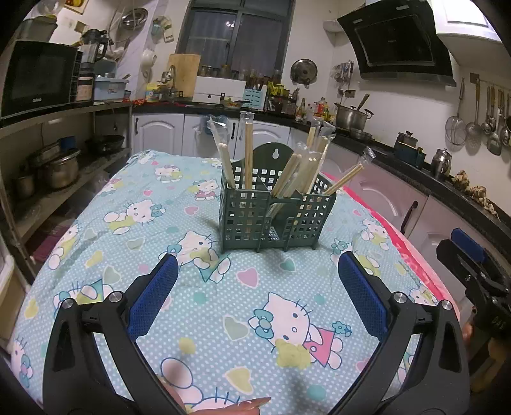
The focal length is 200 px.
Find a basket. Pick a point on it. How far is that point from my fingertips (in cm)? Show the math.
Where the fingertips would meet: at (254, 254), depth ≈ 13.1 cm
Basket: at (245, 226), depth ≈ 29.1 cm
Ahead = object depth - fingertip depth = 29.1 - 13.1 = 16.0 cm
Right of the fingertips ≈ -1.4 cm
Down from the fingertips ≈ 0.0 cm
Straight-line distance = √(ahead² + right² + down²) = √(16.0² + (-1.4)² + 0.0²) = 16.1 cm
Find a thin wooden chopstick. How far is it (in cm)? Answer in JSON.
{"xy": [348, 176], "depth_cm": 27.7}
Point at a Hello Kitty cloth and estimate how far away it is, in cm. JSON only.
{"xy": [245, 324], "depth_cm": 19.2}
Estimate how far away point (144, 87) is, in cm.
141.9
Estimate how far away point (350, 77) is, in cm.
144.6
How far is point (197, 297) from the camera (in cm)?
21.3
